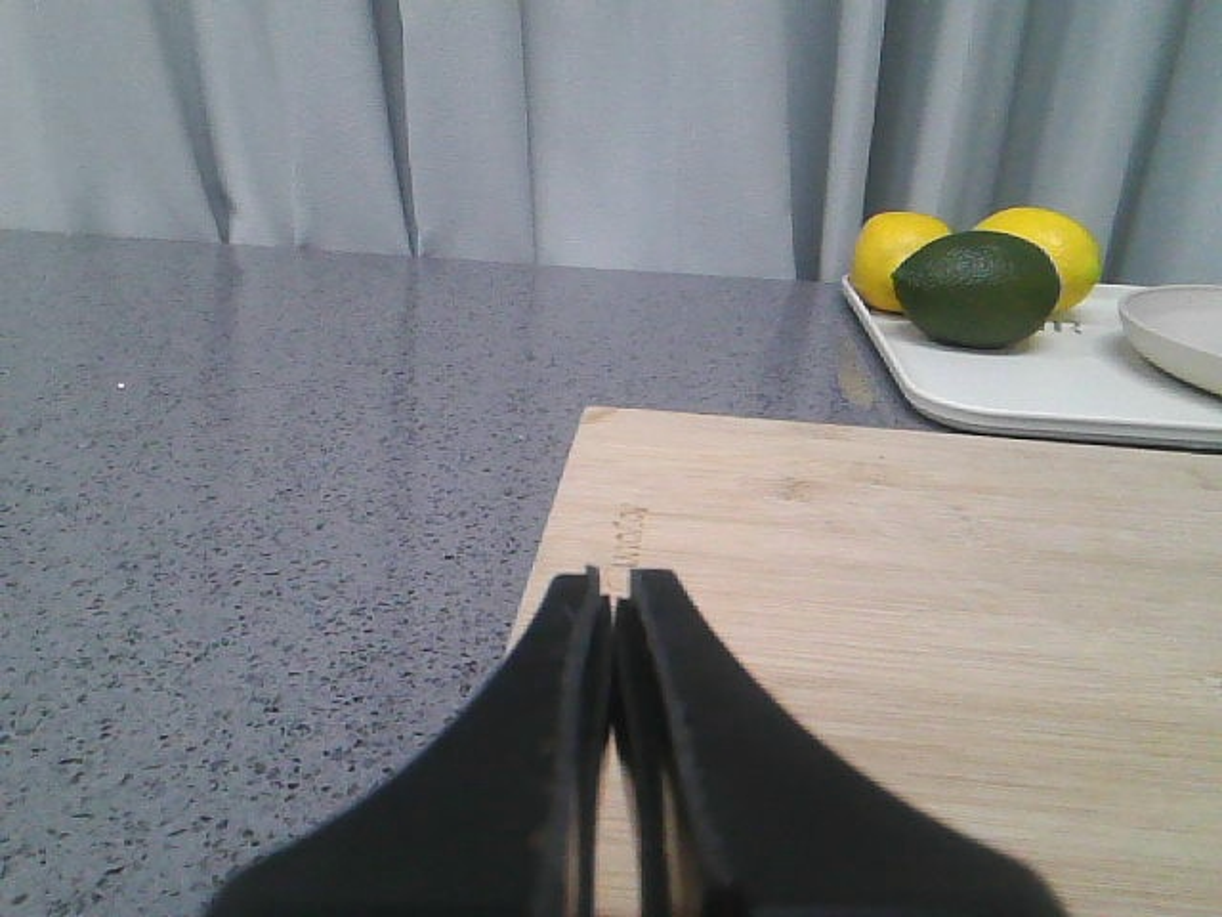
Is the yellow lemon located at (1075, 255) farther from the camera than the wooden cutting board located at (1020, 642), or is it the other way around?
The yellow lemon
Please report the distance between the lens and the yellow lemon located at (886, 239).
0.573 m
